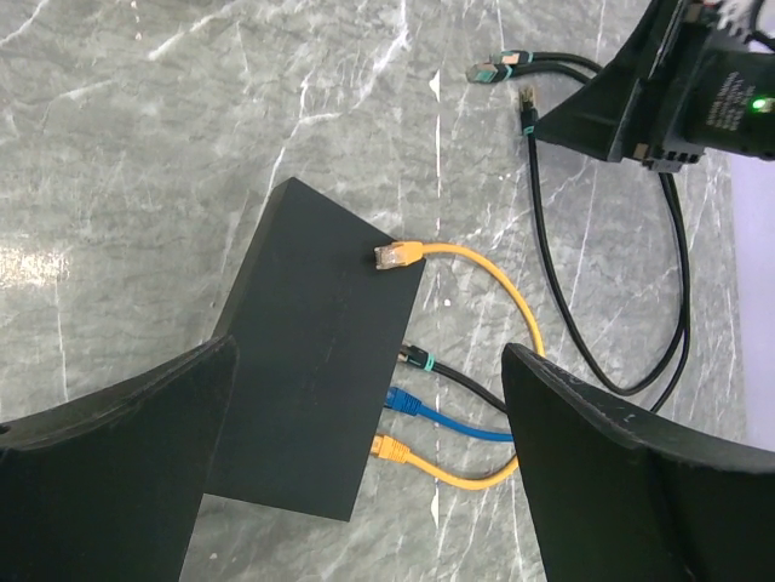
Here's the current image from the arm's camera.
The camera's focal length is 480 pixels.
**lateral offset of the yellow plug near [402, 254] from the gripper fingers?**
Right 0.5 inches

**Estimate depth: the yellow plug near [402, 254].**
Roughly 10.3 inches

